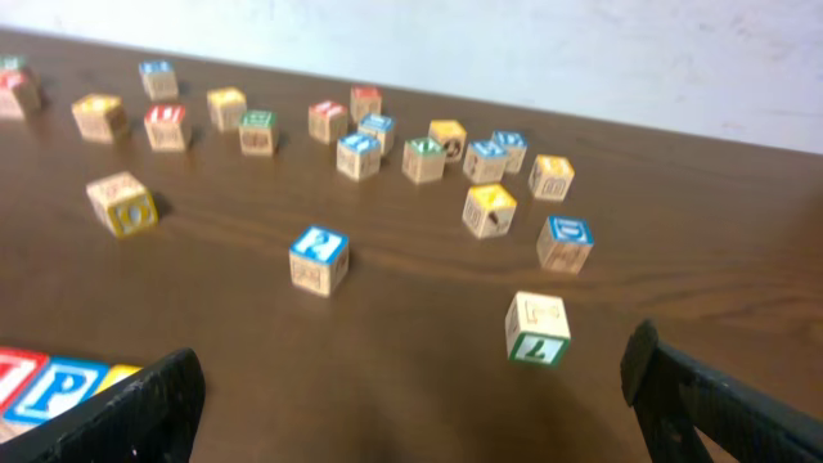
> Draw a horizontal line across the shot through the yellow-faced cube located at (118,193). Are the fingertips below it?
yes
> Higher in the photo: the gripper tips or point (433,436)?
the gripper tips
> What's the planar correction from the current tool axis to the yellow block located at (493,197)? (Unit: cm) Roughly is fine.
7cm right / 5cm down
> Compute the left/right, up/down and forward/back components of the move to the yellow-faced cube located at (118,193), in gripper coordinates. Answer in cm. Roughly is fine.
20cm left / 3cm down / 20cm forward
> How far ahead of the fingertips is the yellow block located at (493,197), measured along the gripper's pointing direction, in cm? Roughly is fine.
approx. 25cm
